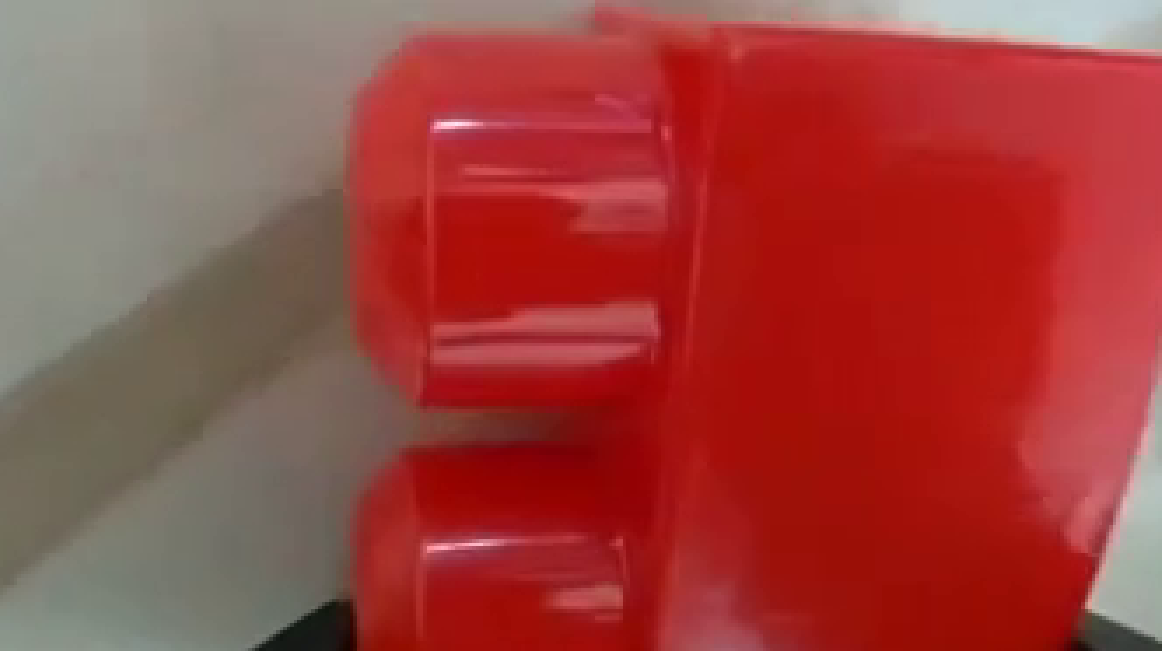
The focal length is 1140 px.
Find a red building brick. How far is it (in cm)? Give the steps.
Pixel: (880, 498)
Edges: (358, 533), (1107, 533)
Apparent size = 1107 - 358 = 749 px
True size: about 5.9 cm
Distance from the camera = focal length * true size / apparent size = 1140 * 5.9 / 749 = 9.0 cm
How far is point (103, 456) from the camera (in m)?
0.097
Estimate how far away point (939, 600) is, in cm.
8.8
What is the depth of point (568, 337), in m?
0.079
